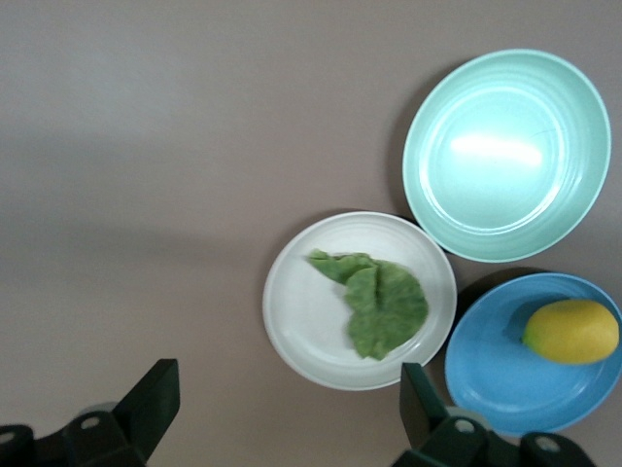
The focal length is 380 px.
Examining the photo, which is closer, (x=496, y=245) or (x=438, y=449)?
(x=438, y=449)

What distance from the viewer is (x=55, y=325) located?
1.357 feet

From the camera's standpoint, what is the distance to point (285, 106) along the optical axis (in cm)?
36.3

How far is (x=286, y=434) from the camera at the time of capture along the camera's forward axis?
0.451m

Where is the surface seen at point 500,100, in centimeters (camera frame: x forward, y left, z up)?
(36.0, -17.9, 13.2)

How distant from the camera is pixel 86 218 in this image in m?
0.385

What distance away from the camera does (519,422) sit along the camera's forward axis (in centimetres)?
43.4

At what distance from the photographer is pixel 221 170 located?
376mm

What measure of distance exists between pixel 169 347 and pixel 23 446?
13.61 inches

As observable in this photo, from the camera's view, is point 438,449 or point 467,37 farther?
point 467,37

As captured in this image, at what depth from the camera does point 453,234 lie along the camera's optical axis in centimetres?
37.8

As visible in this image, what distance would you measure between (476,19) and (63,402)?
601 millimetres

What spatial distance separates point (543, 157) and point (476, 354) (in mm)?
222

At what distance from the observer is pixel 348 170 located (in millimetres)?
378

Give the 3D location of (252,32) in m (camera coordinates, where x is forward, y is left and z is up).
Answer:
(0.347, 0.057, 0.190)

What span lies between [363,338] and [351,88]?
0.839ft

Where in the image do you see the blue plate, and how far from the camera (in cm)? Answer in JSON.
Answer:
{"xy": [490, 384], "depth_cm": 43.2}

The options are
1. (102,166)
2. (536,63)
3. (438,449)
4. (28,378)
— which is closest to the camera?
(438,449)
